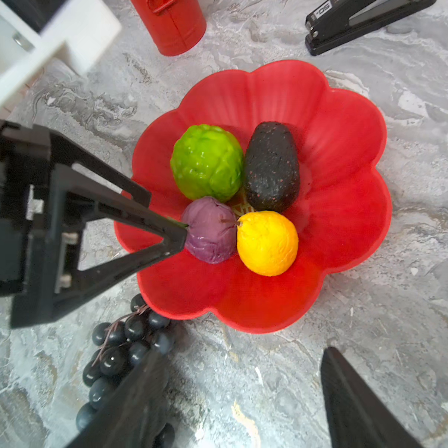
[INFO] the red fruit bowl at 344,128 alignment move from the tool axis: Right 9.8 cm, up 5.4 cm
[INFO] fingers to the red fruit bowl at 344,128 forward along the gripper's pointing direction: 17.7 cm
